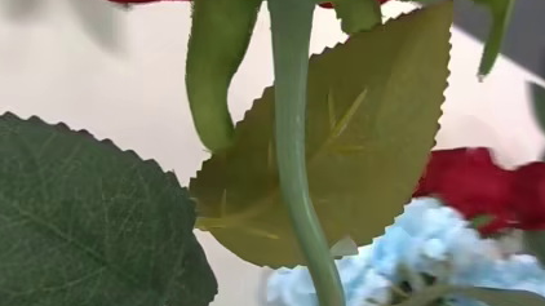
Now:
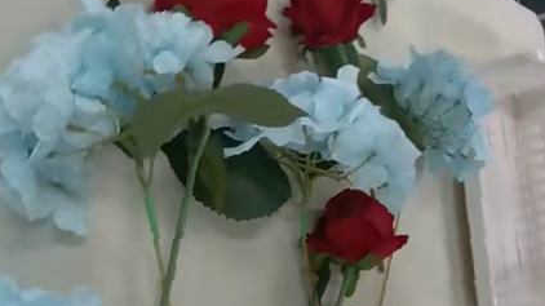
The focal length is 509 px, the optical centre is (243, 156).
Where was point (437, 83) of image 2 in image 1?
out of view
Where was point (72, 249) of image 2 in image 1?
out of view
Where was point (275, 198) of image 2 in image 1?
out of view
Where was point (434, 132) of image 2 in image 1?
out of view
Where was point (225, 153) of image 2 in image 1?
out of view
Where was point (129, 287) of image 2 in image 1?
out of view
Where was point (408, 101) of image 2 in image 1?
out of view
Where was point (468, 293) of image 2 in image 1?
out of view
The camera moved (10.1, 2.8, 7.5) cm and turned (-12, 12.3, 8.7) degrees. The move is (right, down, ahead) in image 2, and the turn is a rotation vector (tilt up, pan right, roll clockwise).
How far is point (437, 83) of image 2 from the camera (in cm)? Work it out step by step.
Match in image 1: out of view, so can't triangulate
Depth: about 51.0 cm
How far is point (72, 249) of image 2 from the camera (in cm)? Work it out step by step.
Match in image 1: out of view, so can't triangulate
Depth: about 32.3 cm
